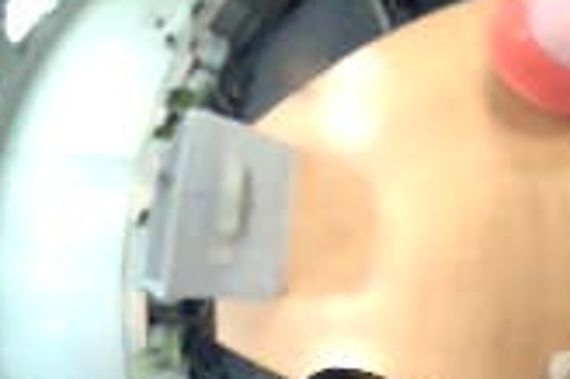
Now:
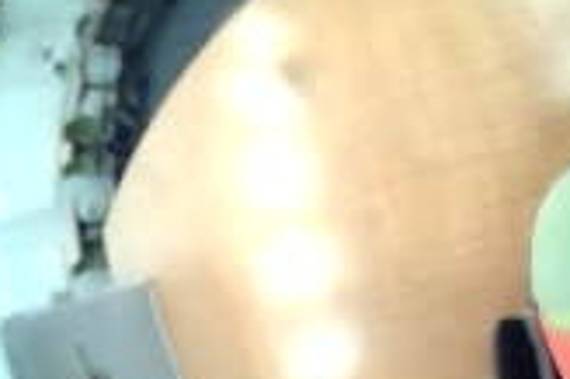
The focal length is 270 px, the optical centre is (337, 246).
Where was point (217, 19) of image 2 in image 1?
[326, 37]
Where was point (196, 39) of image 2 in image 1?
[304, 51]
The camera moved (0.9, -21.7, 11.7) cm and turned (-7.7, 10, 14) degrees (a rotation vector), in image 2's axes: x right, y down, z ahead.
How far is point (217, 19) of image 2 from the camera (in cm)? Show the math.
In image 1: (326, 37)
Lens distortion: too large to triangulate
Estimated depth ≈ 121.1 cm
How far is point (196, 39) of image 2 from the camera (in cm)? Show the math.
In image 1: (304, 51)
Lens distortion: too large to triangulate
Estimated depth ≈ 133.6 cm
